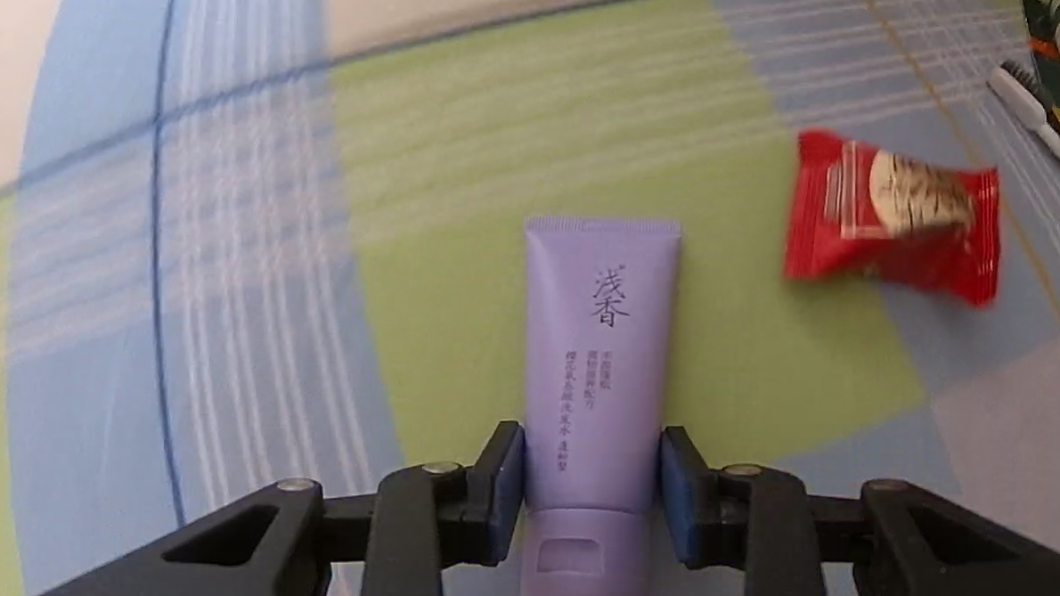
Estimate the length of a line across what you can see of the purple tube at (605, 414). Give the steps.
True span ≈ 3.1 cm
Edges: (526, 413), (660, 416)
Apparent span = √((660 − 526)² + (416 − 413)²) = 134 px
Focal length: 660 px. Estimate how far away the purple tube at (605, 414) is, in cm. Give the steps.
Distance from the camera = focal length × true span / apparent span = 660 × 3.1 / 134 = 15.3 cm
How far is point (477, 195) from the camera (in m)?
0.202
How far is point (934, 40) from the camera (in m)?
0.243
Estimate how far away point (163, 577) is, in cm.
6.0
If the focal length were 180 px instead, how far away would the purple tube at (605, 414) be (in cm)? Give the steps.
Distance from the camera = focal length × true span / apparent span = 180 × 3.1 / 134 = 4.2 cm
